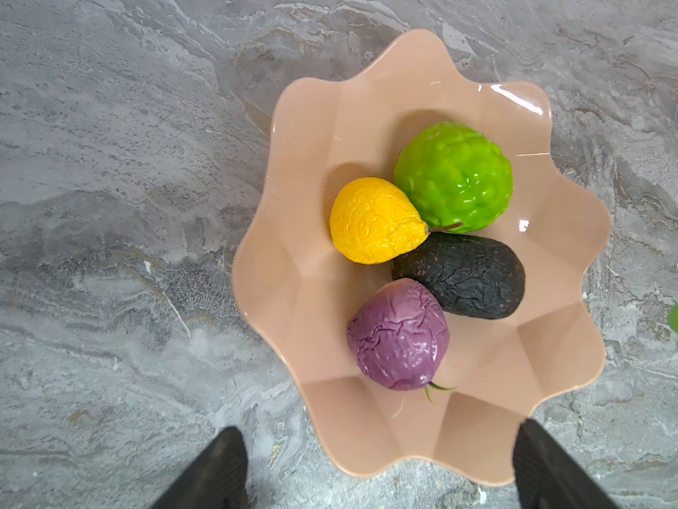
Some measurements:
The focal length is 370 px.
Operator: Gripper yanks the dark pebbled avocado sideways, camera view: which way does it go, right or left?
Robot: Left.
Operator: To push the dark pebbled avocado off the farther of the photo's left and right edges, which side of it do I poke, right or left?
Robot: Right.
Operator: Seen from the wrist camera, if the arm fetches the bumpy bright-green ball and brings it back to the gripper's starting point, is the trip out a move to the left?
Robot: No.
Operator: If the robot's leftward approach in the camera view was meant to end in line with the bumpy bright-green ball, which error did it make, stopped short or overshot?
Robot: Overshot.
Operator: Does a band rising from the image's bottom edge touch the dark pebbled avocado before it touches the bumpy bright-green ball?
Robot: Yes.
